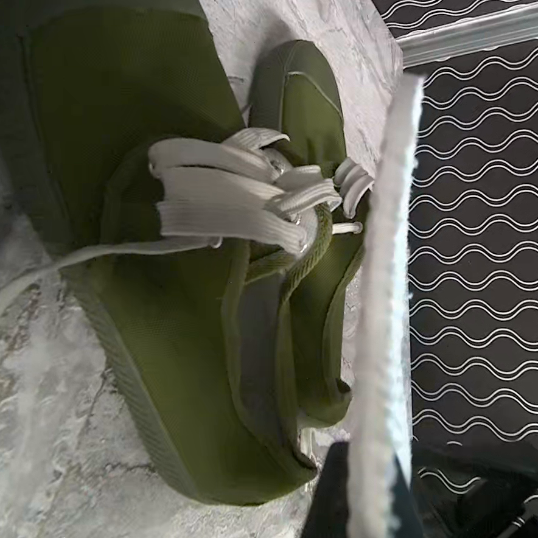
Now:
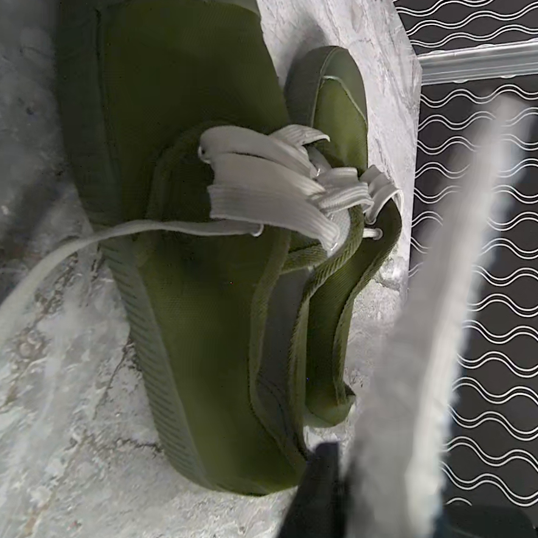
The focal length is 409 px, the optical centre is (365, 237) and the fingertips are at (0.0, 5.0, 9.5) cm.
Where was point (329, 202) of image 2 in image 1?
[289, 205]
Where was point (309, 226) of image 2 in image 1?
[267, 233]
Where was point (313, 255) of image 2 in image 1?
[280, 260]
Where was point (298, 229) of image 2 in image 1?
[255, 237]
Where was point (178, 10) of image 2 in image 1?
[111, 24]
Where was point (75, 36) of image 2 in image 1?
[2, 65]
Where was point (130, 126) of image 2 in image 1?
[71, 150]
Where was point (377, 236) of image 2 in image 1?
[358, 229]
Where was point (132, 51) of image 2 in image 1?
[64, 73]
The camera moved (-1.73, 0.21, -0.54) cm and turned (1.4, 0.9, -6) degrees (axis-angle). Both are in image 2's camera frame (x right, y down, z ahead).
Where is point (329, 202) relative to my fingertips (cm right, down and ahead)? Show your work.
Same point in image 1: (289, 205)
Lens distortion: small
With the camera's turn undone = (289, 205) rotated by (-1.4, -0.9, 6) degrees = (286, 207)
Parallax in x = 286 - 329 = -43 px
Pixels from centre = 286 - 365 = -79 px
Depth = (focal length * move right - pixels from centre * move ahead) / parallax = (409 * (-1.73) - (-79) * (-0.54)) / (-43) = (-707.57 - 42.66) / (-43) = -750.23 / (-43) = 17.4 cm
Right of the camera = (x - centre x) * depth / focal length = (329 - 365) * 17.4 / 409 = -1.5 cm
Down from the camera = (y - centre y) * depth / focal length = (202 - 237) * 17.4 / 409 = -1.5 cm
Offset = (right, down, depth) - fingertips = (-1.5, -1.5, 17.4) - (0.0, 5.0, 9.5) = (-1.5, -6.5, 7.9) cm
Between the fingers? no
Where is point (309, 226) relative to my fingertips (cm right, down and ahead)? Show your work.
Same point in image 1: (267, 233)
Lens distortion: small
With the camera's turn undone = (267, 233) rotated by (-1.4, -0.9, 6) degrees = (261, 232)
Parallax in x = 261 - 309 = -48 px
Pixels from centre = 261 - 365 = -104 px
Depth = (focal length * move right - pixels from centre * move ahead) / parallax = (409 * (-1.73) - (-104) * (-0.54)) / (-48) = (-707.57 - 56.16) / (-48) = -763.73 / (-48) = 15.9 cm
Right of the camera = (x - centre x) * depth / focal length = (309 - 365) * 15.9 / 409 = -2.2 cm
Down from the camera = (y - centre y) * depth / focal length = (226 - 237) * 15.9 / 409 = -0.4 cm
Offset = (right, down, depth) - fingertips = (-2.2, -0.4, 15.9) - (0.0, 5.0, 9.5) = (-2.2, -5.4, 6.4) cm
Between the fingers? no
